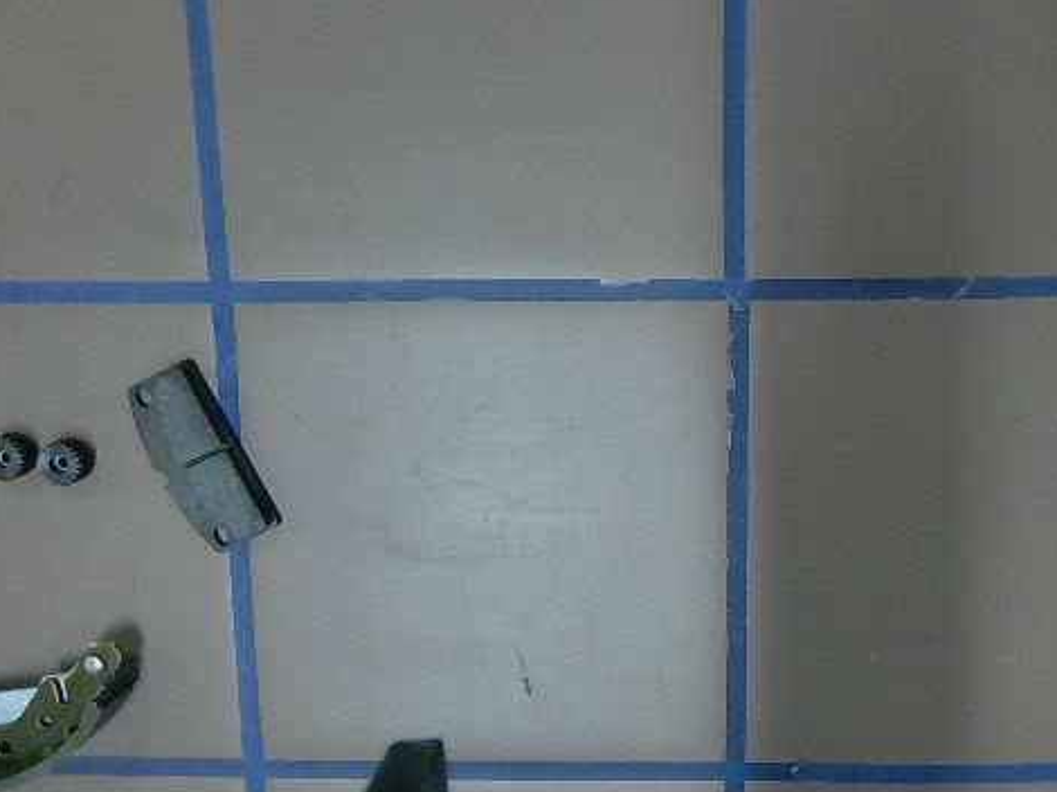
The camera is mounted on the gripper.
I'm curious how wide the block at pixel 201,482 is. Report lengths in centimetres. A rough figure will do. 4 cm
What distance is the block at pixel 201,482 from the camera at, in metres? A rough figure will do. 0.49 m
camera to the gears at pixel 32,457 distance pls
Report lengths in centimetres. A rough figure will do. 50 cm
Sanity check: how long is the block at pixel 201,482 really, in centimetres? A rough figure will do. 9 cm
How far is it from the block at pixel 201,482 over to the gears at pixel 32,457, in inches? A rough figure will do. 3 in
